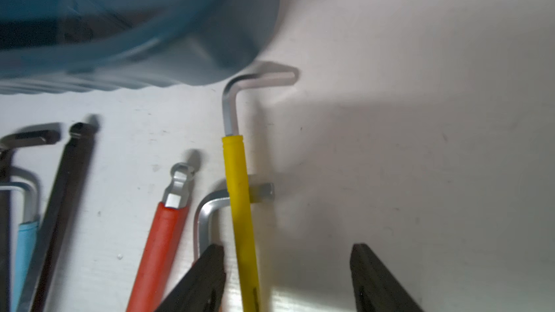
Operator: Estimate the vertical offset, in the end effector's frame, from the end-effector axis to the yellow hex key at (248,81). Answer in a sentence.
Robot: In gripper coordinates, the vertical correction needed to align with the yellow hex key at (248,81) is 5.7 cm up.
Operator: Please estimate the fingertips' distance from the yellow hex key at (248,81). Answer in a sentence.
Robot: Measured from the fingertips, the yellow hex key at (248,81) is 7.8 cm away.
